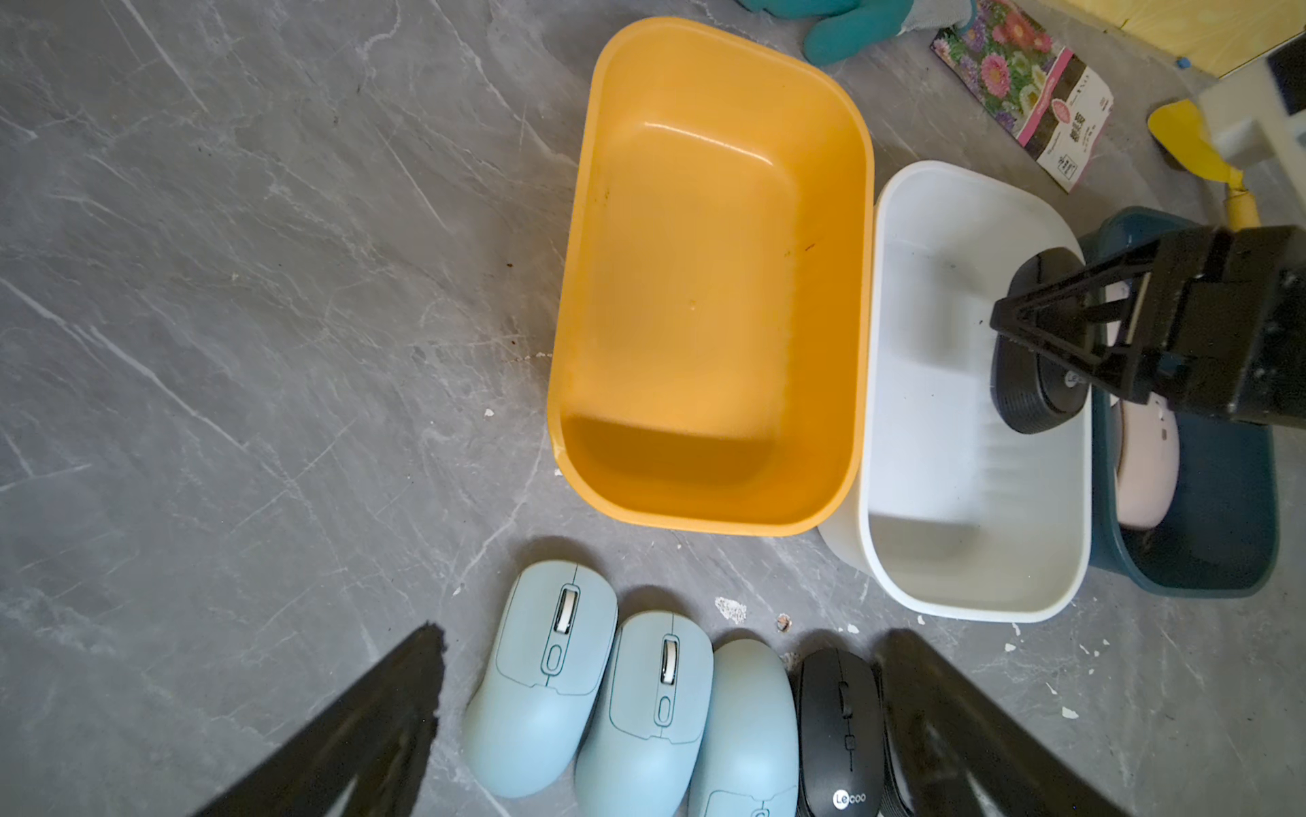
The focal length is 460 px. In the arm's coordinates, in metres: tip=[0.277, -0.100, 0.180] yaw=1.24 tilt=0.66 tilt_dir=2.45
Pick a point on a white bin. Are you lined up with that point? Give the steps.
White bin: pixel (959, 520)
Spot straight below the gripper: (576, 534)
Offset right in the picture ≈ 0.268 m
Offset up in the picture ≈ 0.000 m
Picture right, in the arm's axes = (cos(yaw), sin(yaw)) = (cos(1.24), sin(1.24)) = (0.325, 0.946)
Picture up, in the arm's axes = (-sin(yaw), cos(yaw)) = (-0.946, 0.325)
Move = offset right · picture right + offset up · picture up = 0.268 · (0.325, 0.946) + 0.000 · (-0.946, 0.325) = (0.087, 0.254) m
Target = tip + move = (0.277, -0.100) + (0.087, 0.254) = (0.364, 0.154) m
Length of the move = √(0.087² + 0.254²) = 0.268 m
Lined up (within 0.02 m)? 0.268 ≥ 0.02, so no
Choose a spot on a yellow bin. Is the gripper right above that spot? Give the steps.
Yellow bin: pixel (709, 381)
Spot straight below the gripper: (576, 534)
Offset right in the picture ≈ 0.080 m
Offset up in the picture ≈ 0.086 m
Picture right, in the arm's axes = (cos(yaw), sin(yaw)) = (cos(1.24), sin(1.24)) = (0.325, 0.946)
Picture up, in the arm's axes = (-sin(yaw), cos(yaw)) = (-0.946, 0.325)
Move = offset right · picture right + offset up · picture up = 0.080 · (0.325, 0.946) + 0.086 · (-0.946, 0.325) = (-0.055, 0.104) m
Target = tip + move = (0.277, -0.100) + (-0.055, 0.104) = (0.222, 0.004) m
Length of the move = √((-0.055)² + 0.104²) = 0.118 m
Lined up (within 0.02 m)? 0.118 ≥ 0.02, so no
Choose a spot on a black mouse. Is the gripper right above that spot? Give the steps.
Black mouse: pixel (841, 713)
Spot straight below the gripper: (576, 534)
Offset right in the picture ≈ 0.152 m
Offset up in the picture ≈ -0.097 m
Picture right, in the arm's axes = (cos(yaw), sin(yaw)) = (cos(1.24), sin(1.24)) = (0.325, 0.946)
Picture up, in the arm's axes = (-sin(yaw), cos(yaw)) = (-0.946, 0.325)
Move = offset right · picture right + offset up · picture up = 0.152 · (0.325, 0.946) + (-0.097) · (-0.946, 0.325) = (0.141, 0.112) m
Target = tip + move = (0.277, -0.100) + (0.141, 0.112) = (0.418, 0.012) m
Length of the move = √(0.141² + 0.112²) = 0.180 m
Lined up (within 0.02 m)? 0.180 ≥ 0.02, so no
